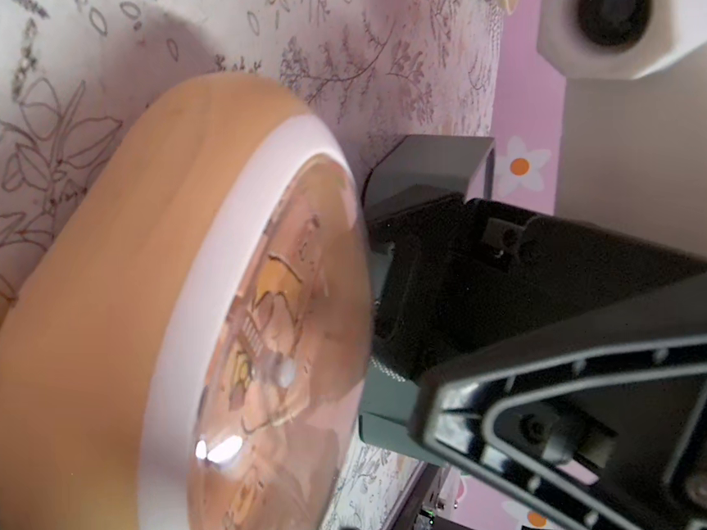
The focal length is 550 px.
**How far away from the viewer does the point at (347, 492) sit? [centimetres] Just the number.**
29.6

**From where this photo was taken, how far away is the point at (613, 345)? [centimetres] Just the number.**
13.3

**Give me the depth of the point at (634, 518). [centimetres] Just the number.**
15.0

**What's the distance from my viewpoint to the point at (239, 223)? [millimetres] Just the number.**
81

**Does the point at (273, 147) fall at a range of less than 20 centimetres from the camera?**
yes

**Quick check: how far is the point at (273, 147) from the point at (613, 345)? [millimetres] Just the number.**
81

